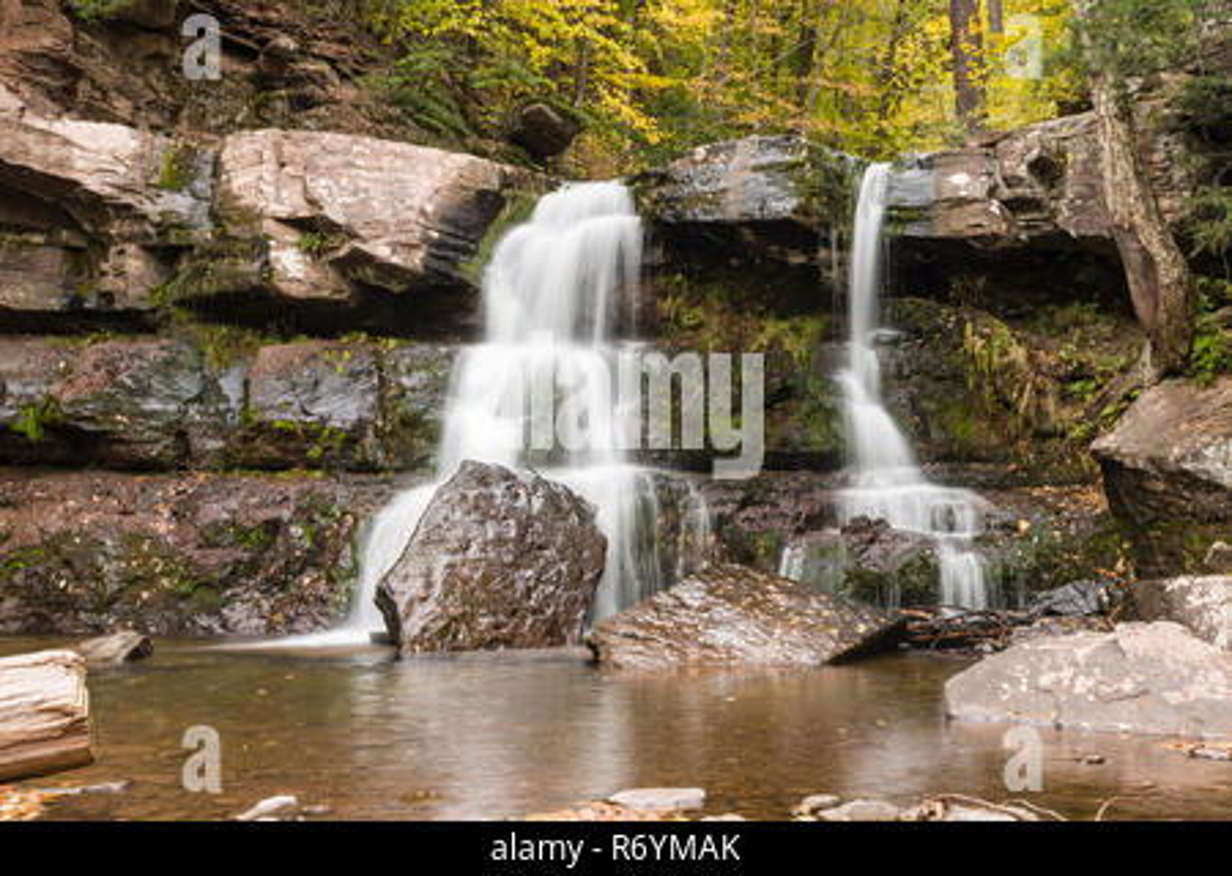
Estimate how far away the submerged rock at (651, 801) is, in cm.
299.6
